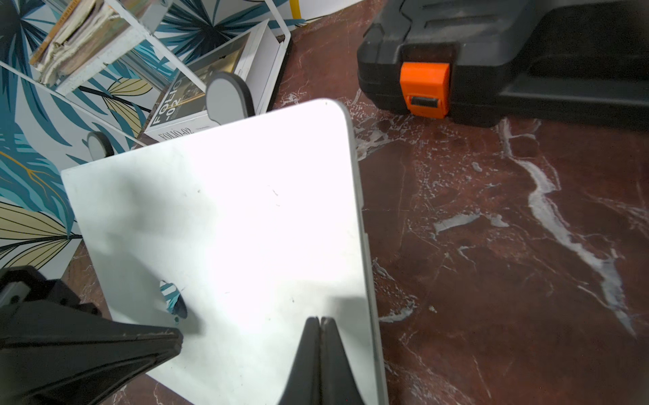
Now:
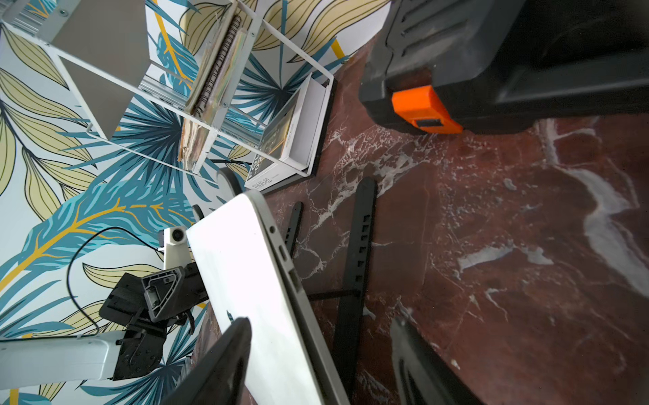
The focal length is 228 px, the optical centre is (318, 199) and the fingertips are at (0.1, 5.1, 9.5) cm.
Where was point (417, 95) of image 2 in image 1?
[431, 69]
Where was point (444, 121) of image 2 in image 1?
[440, 103]
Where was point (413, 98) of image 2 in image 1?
[426, 71]
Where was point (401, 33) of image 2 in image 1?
[420, 7]
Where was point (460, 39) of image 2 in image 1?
[493, 28]
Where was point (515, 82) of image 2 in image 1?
[518, 81]
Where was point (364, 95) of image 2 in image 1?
[369, 55]
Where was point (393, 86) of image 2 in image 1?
[406, 55]
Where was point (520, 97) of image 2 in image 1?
[519, 93]
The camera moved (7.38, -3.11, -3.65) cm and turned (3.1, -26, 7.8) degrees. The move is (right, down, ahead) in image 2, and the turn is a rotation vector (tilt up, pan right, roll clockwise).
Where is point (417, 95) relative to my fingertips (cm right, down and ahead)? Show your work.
Match in image 1: (431, 69)
Lens distortion: small
Corrected for the turn = (431, 69) rotated by (-3.1, 26, -7.8) degrees = (572, 7)
Disparity in x = 572 − 417 = 155 px
Pixels from centre = 572 − 318 = 254 px
Depth = (focal length × move right − pixels from centre × move ahead) ÷ disparity = (228 × 7.38 − 254 × (-3.65)) ÷ 155 = (1682.64 − (-927.1)) ÷ 155 = 2609.74 ÷ 155 = 16.8 cm
Right of the camera ≈ 7.3 cm
Down from the camera ≈ -7.2 cm
Offset = (right, down, depth) − fingertips = (7.3, -7.2, 16.8) − (0.1, 5.1, 9.5) = (7.2, -12.3, 7.3) cm
If I closed now, would that point be between the fingertips? no
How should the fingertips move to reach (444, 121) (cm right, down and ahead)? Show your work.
Match in image 1: (440, 103)
Lens distortion: small
Corrected for the turn = (440, 103) rotated by (-3.1, 26, -7.8) degrees = (600, 46)
Disparity in x = 600 − 444 = 156 px
Pixels from centre = 600 − 318 = 282 px
Depth = (focal length × move right − pixels from centre × move ahead) ÷ disparity = (228 × 7.38 − 282 × (-3.65)) ÷ 156 = (1682.64 − (-1029.3)) ÷ 156 = 2711.94 ÷ 156 = 17.4 cm
Right of the camera ≈ 9.6 cm
Down from the camera ≈ -5.5 cm
Offset = (right, down, depth) − fingertips = (9.6, -5.5, 17.4) − (0.1, 5.1, 9.5) = (9.5, -10.6, 7.9) cm
If I closed now, would that point be between the fingertips? no
